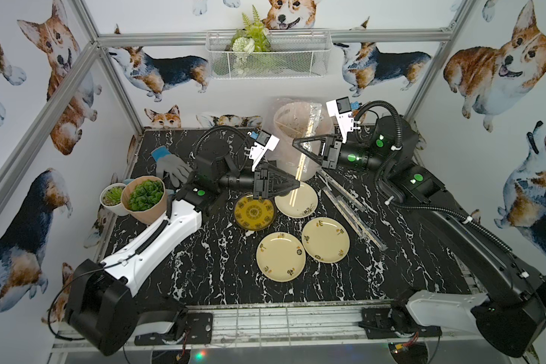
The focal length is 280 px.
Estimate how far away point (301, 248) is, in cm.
88.0
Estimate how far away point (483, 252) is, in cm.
43.0
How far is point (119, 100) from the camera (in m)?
1.104
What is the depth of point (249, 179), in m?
0.613
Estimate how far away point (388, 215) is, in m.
0.971
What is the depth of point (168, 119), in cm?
125.7
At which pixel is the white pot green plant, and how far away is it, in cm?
(110, 194), 90.1 cm
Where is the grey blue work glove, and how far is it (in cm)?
(178, 171), 106.4 cm
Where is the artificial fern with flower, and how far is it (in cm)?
(251, 48), 83.1 cm
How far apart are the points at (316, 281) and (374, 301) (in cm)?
17.1
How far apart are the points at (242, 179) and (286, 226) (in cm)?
40.3
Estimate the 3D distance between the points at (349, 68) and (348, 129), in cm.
59.2
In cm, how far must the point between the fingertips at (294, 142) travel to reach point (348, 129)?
11.8
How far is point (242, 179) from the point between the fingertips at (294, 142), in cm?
14.1
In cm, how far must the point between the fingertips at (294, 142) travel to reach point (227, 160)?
15.6
